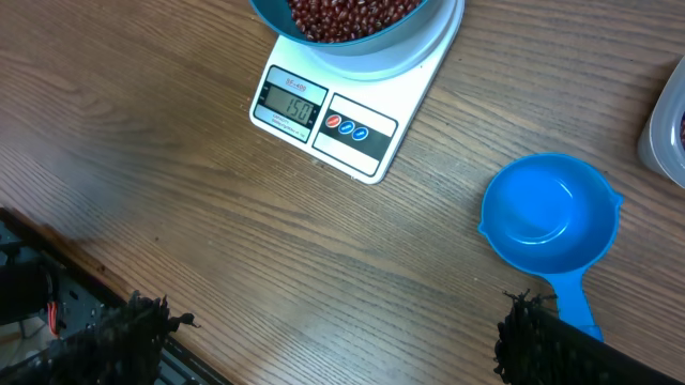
With respect to the gripper, is the blue scoop located on the left or on the right? Use a full sentence.
Answer: For alignment with the blue scoop, the direction of travel is right.
I need the approach-axis distance from the fingertips to the blue scoop. (in cm) Use a full sentence.
Answer: The approach-axis offset between the TCP and the blue scoop is 17.8 cm.
